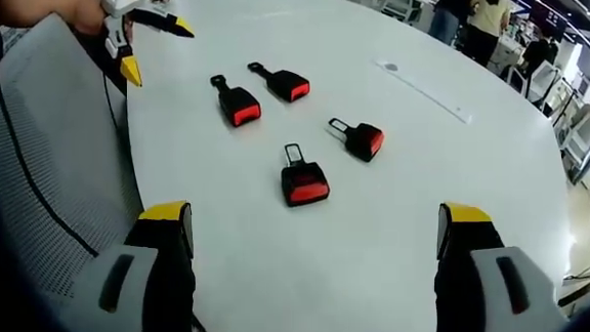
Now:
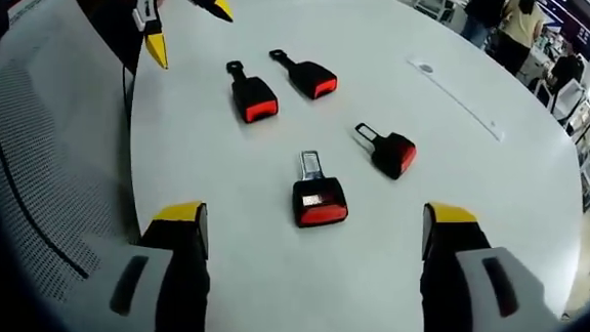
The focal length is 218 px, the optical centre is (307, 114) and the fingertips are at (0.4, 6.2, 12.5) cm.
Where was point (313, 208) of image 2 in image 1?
[300, 187]
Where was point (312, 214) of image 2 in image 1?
[300, 192]
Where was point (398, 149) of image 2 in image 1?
[368, 136]
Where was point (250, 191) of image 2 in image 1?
[244, 181]
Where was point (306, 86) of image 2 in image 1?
[283, 91]
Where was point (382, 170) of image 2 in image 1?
[356, 155]
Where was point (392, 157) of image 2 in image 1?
[363, 143]
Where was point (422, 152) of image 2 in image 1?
[389, 136]
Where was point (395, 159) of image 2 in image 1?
[366, 145]
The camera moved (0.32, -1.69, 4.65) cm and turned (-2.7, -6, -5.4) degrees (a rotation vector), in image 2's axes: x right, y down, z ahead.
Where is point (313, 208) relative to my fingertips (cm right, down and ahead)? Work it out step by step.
Match in image 1: (300, 187)
Lens distortion: too large to triangulate
Depth by eye ≈ 18.9 cm
Right of the camera ≈ 0.6 cm
Down from the camera ≈ 8.6 cm
From the fingertips = (right, down, depth) - fingertips = (0.6, 8.6, 18.9) - (0.4, 6.2, 12.5) = (0.2, 2.4, 6.4) cm
Between the fingers? no
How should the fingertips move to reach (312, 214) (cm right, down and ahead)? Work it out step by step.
Match in image 1: (300, 192)
Lens distortion: too large to triangulate
Depth by eye ≈ 18.9 cm
Right of the camera ≈ 0.6 cm
Down from the camera ≈ 9.4 cm
From the fingertips = (right, down, depth) - fingertips = (0.6, 9.4, 18.9) - (0.4, 6.2, 12.5) = (0.2, 3.2, 6.4) cm
Between the fingers? no
